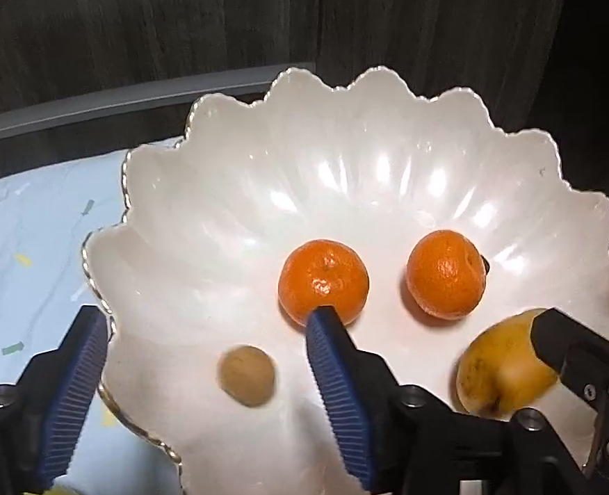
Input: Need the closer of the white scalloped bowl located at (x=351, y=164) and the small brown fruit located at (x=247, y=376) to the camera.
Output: That's the small brown fruit.
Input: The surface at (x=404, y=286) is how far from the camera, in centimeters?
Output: Looks like 24.6 centimeters.
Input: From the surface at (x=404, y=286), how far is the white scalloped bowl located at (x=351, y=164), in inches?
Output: I get 3.6 inches.
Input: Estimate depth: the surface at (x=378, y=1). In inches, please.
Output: Maybe 18.6 inches.
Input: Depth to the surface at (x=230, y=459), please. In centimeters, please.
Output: Around 15.6 centimeters.
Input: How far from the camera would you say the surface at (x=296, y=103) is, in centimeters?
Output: Around 26.8 centimeters.
